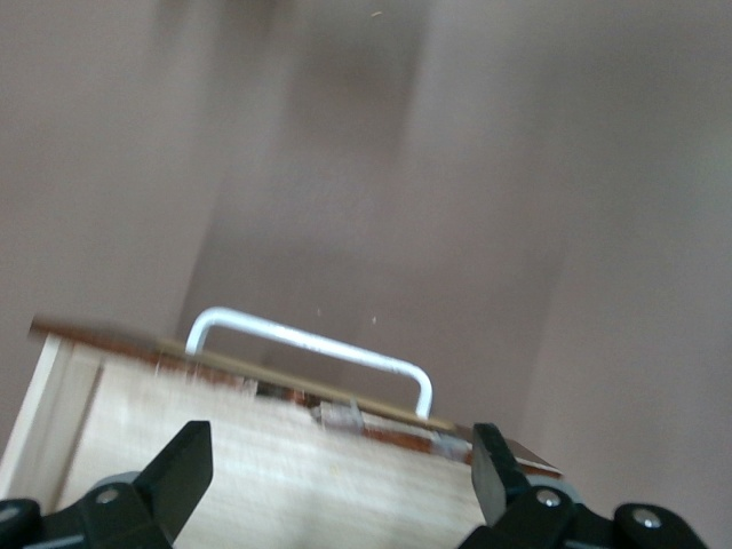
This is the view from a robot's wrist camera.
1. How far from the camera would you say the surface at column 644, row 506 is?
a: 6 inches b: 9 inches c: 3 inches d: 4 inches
d
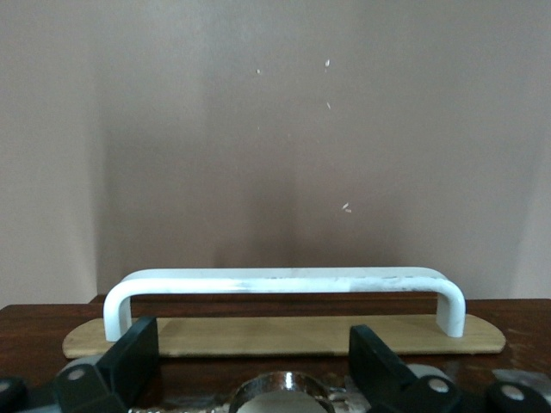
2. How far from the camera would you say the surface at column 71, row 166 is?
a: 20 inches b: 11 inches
b
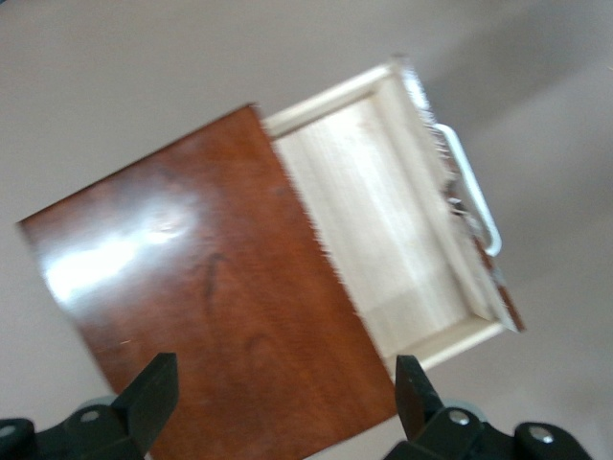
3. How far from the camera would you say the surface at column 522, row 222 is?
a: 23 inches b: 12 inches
a
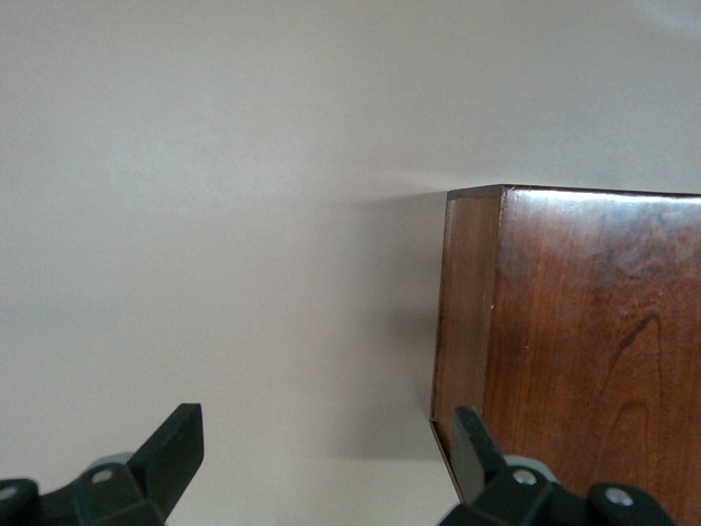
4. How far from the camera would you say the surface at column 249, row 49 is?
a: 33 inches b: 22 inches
b
